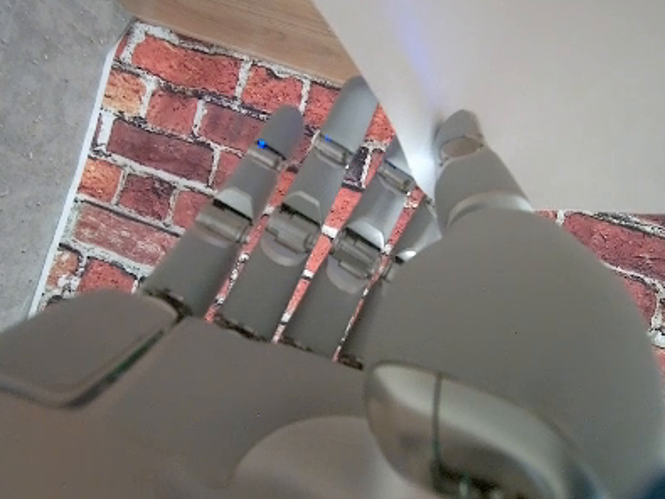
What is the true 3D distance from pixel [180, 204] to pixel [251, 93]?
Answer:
The distance is about 7.7 inches.
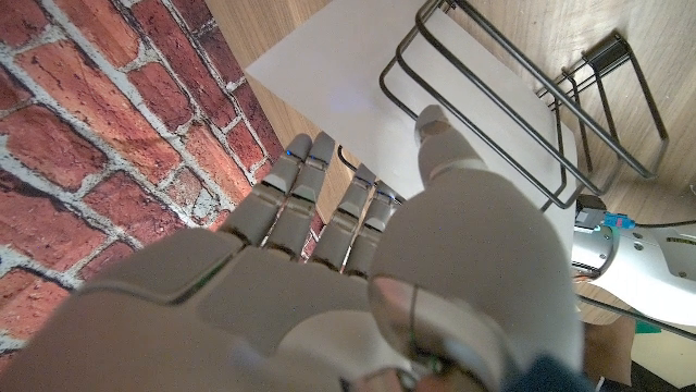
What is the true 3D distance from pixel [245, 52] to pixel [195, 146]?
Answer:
The distance is about 7.2 inches.
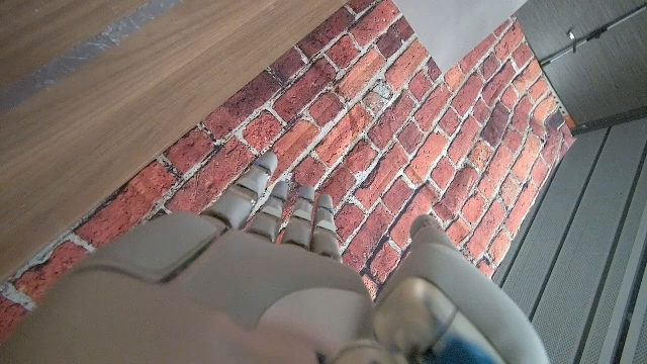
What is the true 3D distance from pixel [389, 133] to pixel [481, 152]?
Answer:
The distance is about 12.9 inches.
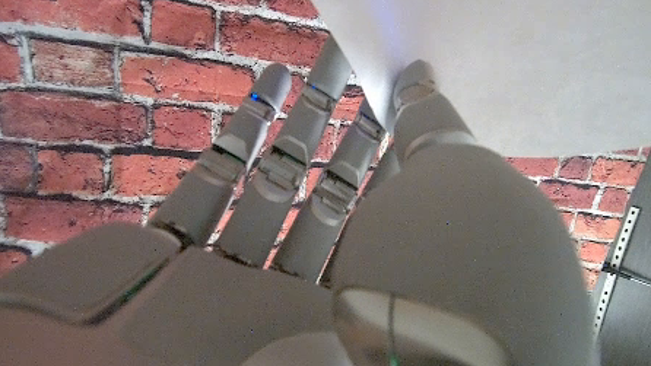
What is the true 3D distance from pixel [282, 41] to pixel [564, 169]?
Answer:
The distance is about 28.1 inches.
